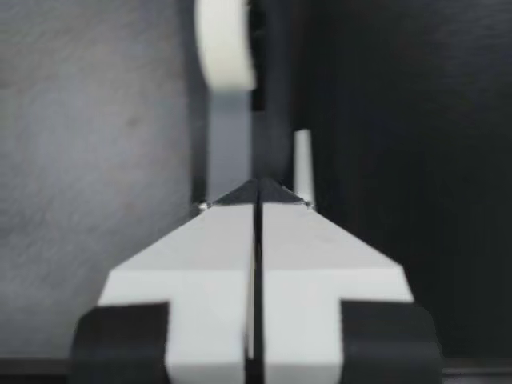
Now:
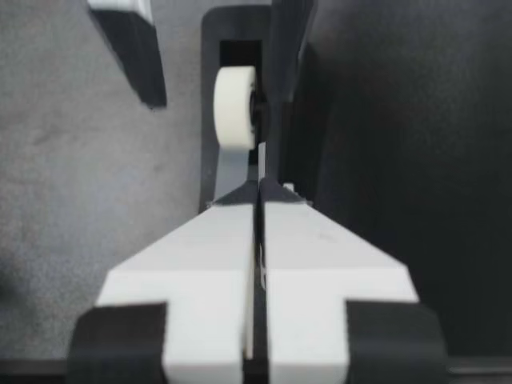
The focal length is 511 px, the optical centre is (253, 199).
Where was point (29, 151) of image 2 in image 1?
out of view
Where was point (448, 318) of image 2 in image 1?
[506, 285]
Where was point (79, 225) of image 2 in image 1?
[43, 198]
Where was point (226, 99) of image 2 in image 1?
[215, 24]
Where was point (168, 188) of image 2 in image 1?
[148, 145]
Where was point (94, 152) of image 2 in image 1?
[50, 105]
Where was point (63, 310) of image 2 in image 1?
[35, 302]
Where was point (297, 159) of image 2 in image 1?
[308, 99]
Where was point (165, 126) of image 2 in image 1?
[137, 67]
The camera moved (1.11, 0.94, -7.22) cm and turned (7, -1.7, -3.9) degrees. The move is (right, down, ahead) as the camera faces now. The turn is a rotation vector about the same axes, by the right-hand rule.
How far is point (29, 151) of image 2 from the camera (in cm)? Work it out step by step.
In image 1: out of view, so can't triangulate
Depth by eye: about 40.6 cm
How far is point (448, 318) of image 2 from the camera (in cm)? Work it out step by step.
In image 1: (506, 285)
Lens distortion: small
With the camera's turn undone = (506, 285) rotated by (-7, 1.7, 3.9) degrees = (524, 371)
Parallax in x = 524 - 448 = 76 px
Pixels from centre = 524 - 253 = 271 px
Depth = (focal length * move right - pixels from centre * move ahead) / parallax = (511 * 1.11 - 271 * (-7.22)) / 76 = (567.21 - (-1956.62)) / 76 = 2523.83 / 76 = 33.2 cm
